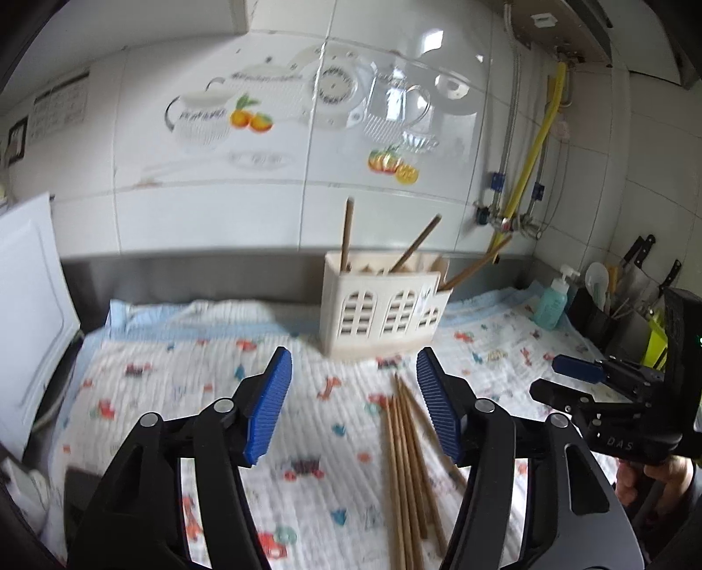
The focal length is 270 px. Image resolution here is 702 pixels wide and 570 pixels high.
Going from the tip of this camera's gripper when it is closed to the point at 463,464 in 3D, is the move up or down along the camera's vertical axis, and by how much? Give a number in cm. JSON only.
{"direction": "down", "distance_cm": 1.9}

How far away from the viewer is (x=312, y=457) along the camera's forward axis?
24.0cm

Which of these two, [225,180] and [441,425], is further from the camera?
[225,180]

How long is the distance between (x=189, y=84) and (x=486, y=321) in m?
0.703

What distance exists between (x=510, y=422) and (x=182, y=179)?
0.452 meters

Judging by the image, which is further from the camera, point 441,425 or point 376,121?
point 376,121

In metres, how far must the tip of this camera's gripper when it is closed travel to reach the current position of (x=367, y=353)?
0.270

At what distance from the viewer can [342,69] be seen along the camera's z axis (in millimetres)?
322

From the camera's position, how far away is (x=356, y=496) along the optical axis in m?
0.206

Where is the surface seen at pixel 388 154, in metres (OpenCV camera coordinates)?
(0.059, -0.217, 0.417)

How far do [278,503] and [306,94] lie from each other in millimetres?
512

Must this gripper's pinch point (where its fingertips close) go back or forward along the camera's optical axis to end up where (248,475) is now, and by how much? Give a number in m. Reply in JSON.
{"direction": "forward", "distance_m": 0.073}

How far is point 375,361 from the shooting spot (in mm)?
391

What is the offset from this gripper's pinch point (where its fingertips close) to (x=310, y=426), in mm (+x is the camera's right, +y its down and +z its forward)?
(-50, 129, 145)

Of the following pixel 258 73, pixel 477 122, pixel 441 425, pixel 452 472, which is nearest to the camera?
pixel 441 425

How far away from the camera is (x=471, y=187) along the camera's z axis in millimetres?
498

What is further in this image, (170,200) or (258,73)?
(170,200)

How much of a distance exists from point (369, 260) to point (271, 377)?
303mm

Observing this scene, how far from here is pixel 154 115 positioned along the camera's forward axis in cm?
25.9

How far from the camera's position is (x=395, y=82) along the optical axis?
35.4cm

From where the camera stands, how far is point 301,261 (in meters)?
0.433

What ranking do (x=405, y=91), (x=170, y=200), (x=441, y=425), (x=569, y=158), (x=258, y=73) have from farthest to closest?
(x=569, y=158) → (x=405, y=91) → (x=170, y=200) → (x=258, y=73) → (x=441, y=425)

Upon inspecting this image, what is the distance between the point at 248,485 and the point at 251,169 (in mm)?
408

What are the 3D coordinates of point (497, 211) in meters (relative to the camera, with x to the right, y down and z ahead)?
(0.302, -0.151, 0.501)

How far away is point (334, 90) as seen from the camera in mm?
337

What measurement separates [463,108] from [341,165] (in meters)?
0.272

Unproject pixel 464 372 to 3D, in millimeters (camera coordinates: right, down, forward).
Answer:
(175, 142, 388)
